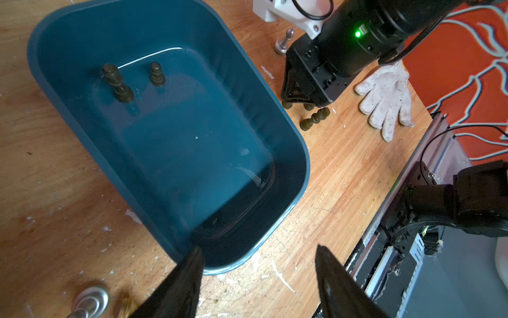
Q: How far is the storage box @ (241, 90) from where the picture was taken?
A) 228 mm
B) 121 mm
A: A
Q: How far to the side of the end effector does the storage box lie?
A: left 19 mm
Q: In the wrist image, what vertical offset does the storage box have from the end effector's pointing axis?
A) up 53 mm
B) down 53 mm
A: A
